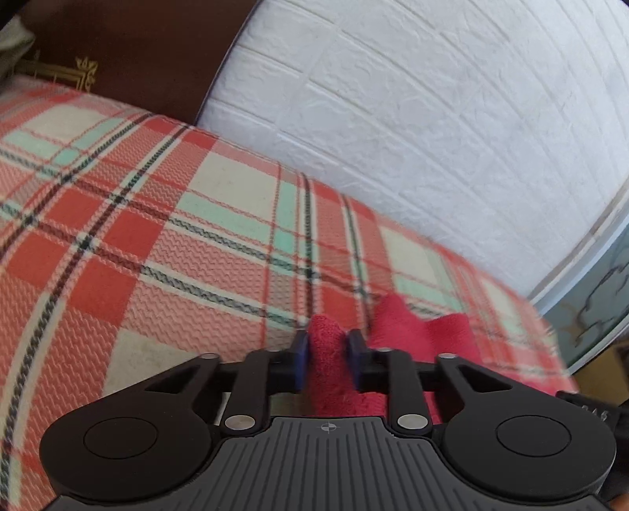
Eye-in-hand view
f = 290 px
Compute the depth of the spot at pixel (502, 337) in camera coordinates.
33.7 cm.

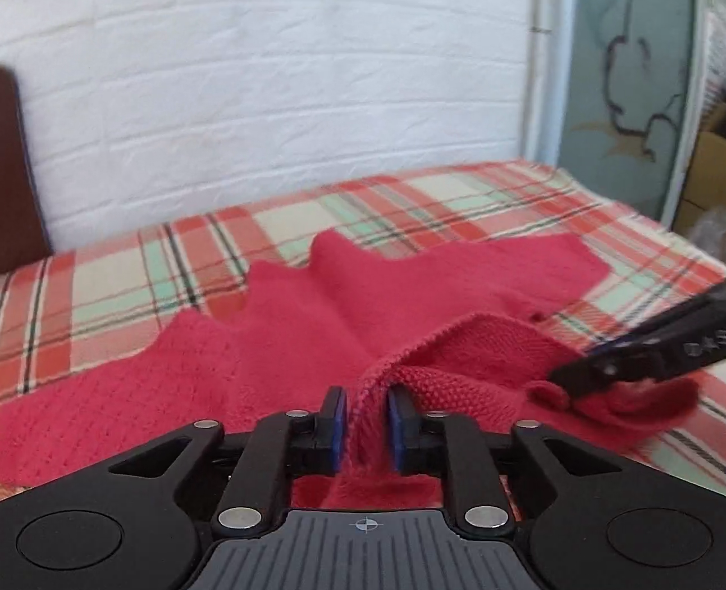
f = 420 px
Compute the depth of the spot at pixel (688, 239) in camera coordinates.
120.4 cm.

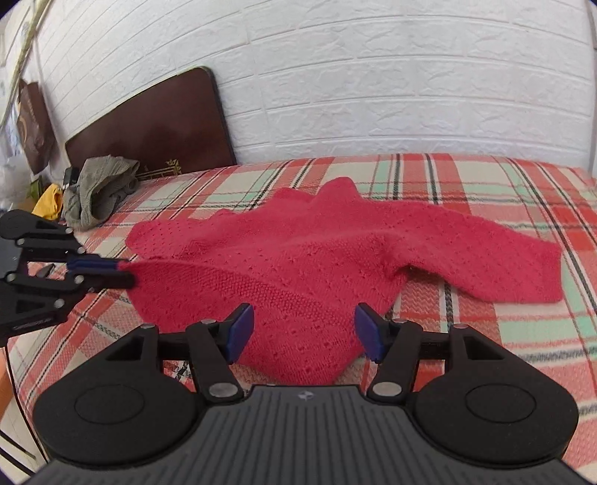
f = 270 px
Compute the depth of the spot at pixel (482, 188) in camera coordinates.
31.1 cm.

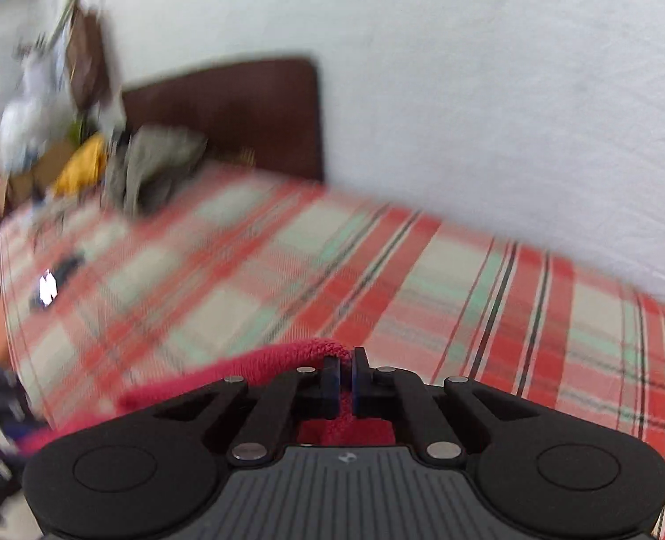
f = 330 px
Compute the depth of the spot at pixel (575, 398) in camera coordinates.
27.9 cm.

